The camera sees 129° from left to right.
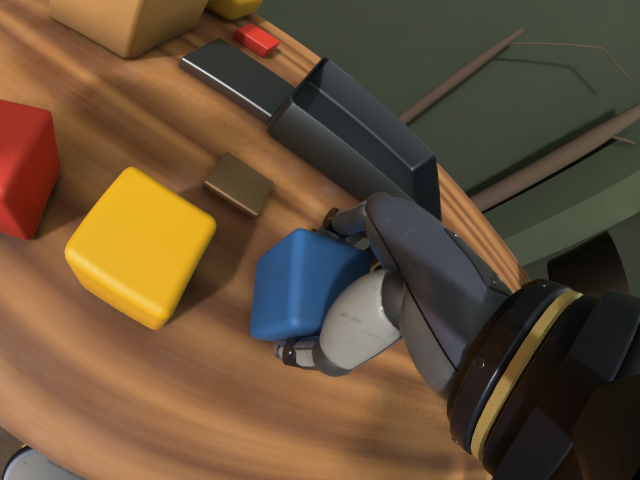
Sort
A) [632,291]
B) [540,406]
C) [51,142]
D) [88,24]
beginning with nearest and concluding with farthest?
[540,406], [51,142], [88,24], [632,291]

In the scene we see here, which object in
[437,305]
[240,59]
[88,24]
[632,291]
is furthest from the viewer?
[632,291]

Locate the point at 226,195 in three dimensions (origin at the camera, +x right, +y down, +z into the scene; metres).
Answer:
(-0.071, -0.034, 0.205)

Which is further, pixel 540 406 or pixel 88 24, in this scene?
pixel 88 24

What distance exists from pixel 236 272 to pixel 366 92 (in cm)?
29.4

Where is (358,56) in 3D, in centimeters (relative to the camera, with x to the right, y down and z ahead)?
(30.2, -143.9, 189.7)

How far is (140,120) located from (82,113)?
0.054 metres

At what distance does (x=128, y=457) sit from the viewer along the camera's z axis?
10.3cm

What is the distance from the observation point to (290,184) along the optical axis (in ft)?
0.859

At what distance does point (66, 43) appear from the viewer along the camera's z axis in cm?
15.4

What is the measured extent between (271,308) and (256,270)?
0.146 feet

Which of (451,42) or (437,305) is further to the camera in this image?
(451,42)

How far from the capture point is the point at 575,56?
1230mm

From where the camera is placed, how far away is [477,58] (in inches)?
59.03

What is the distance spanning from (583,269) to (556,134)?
7.562ft

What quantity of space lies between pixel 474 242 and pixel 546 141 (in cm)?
243.7

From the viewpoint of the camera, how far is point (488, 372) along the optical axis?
0.174 ft

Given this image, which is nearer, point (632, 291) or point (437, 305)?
point (437, 305)

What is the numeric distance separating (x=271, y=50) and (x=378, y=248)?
1.140 feet

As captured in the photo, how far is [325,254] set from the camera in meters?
0.164

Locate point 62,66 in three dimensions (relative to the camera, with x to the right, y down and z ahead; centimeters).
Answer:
(-23.8, -16.1, 14.9)

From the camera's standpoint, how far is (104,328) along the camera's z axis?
0.421ft

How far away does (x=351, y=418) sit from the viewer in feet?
0.663
